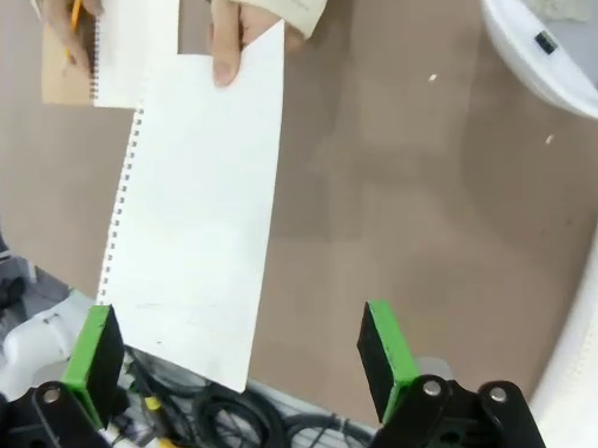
**Question:** Which one is more distant from the lens: pixel [551, 205] or the paper at [201, 213]?
**Answer:** pixel [551, 205]

**Question:** Determine whether pixel [304, 157] or pixel [67, 131] is closer to the camera.
**Answer:** pixel [304, 157]

**Question:** checking depth order, pixel [372, 317] or pixel [490, 208] nearer the camera?
**Answer:** pixel [372, 317]

**Question:** Does the gap between the lens and pixel [447, 166] exceed 0.5 metres? (yes/no)
**Answer:** no

